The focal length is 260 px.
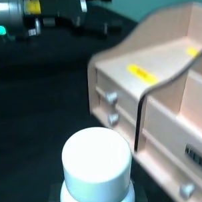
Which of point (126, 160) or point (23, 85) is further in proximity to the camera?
point (23, 85)

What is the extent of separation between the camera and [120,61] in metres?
0.370

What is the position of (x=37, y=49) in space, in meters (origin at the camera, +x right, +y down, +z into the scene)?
(-0.149, -0.121, 0.606)

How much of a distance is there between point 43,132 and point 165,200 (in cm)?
18.7

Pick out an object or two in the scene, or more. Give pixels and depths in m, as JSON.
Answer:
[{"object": "facial cleanser", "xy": [97, 178], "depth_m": 0.113}, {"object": "tiered storage box", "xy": [173, 124], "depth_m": 0.259}]

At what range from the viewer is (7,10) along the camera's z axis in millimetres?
373

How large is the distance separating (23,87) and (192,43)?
295 mm

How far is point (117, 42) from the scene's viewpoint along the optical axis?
2.076 ft

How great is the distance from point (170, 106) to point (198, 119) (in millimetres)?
34

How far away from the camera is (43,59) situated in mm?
561

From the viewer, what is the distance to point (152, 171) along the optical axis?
0.311m

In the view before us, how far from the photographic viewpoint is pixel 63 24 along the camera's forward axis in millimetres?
402

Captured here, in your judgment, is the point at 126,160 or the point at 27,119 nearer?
the point at 126,160

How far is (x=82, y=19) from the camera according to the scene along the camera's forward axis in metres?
0.392

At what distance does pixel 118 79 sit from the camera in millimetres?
330

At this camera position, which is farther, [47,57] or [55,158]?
[47,57]

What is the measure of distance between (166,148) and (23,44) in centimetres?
47.0

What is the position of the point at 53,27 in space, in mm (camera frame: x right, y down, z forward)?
(-74, -114, 405)
